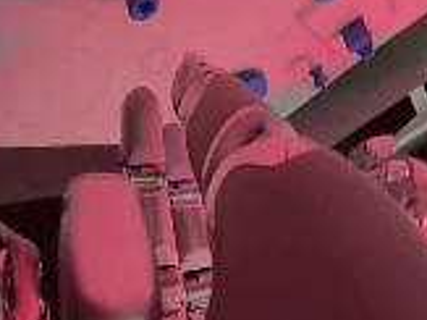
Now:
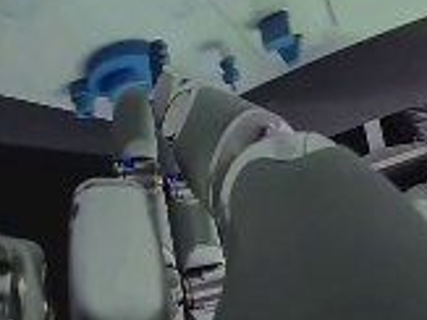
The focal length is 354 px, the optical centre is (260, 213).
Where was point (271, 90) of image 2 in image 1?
[345, 81]
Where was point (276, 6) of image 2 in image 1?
[354, 15]
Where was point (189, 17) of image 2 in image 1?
[286, 40]
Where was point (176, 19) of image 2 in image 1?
[275, 45]
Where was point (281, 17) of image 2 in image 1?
[359, 22]
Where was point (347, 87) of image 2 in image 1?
[404, 62]
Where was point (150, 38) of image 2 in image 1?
[254, 66]
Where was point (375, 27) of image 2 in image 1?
out of view
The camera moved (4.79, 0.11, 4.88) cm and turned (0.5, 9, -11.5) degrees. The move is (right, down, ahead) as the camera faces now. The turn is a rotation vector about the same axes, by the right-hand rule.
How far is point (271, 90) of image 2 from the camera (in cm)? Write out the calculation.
In image 1: (345, 81)
Lens distortion: too large to triangulate
Depth ≈ 38.8 cm
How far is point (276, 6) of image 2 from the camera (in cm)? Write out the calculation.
In image 1: (354, 15)
Lens distortion: too large to triangulate
Depth ≈ 22.8 cm
